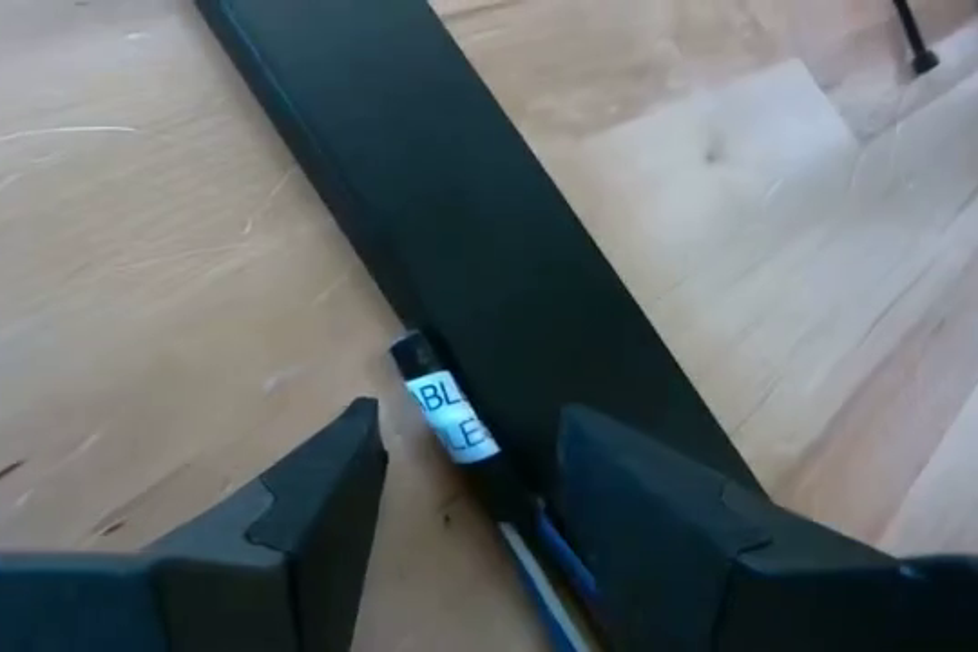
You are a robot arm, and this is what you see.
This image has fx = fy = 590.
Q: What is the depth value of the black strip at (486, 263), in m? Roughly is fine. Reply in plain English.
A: The z-distance from the camera to the black strip at (486, 263) is 0.11 m.
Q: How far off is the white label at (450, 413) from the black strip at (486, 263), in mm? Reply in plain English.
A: A straight line from the black strip at (486, 263) to the white label at (450, 413) would be 31 mm long.
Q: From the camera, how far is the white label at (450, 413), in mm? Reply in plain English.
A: From the lens, the white label at (450, 413) is about 99 mm away.
